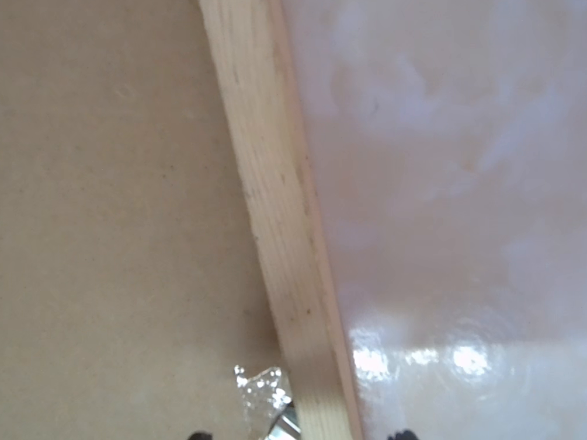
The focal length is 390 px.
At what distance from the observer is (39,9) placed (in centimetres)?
9.8

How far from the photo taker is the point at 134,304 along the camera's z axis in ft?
0.363

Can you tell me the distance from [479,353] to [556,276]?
0.095ft

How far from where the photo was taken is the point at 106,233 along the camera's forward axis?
108 mm

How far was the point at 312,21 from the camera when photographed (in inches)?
3.91

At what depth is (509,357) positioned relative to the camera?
11.1 centimetres

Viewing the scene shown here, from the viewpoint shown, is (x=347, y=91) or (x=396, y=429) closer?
(x=347, y=91)

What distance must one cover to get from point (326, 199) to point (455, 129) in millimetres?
37

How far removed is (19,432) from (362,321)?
115 mm

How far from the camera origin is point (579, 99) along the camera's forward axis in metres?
0.094

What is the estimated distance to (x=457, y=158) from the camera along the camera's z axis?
0.101m

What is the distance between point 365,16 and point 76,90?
7.4cm

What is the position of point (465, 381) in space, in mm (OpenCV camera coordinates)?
(51, 45, 115)

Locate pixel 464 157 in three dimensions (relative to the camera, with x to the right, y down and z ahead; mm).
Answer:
(44, -15, 101)

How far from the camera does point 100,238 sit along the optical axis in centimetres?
10.8

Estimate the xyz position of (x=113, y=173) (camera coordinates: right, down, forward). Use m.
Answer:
(-0.047, -0.011, 0.105)

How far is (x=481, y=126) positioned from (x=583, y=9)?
3.1 cm

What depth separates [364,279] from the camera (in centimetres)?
11.2

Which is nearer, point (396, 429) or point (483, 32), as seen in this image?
point (483, 32)

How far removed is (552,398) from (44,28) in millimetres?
166
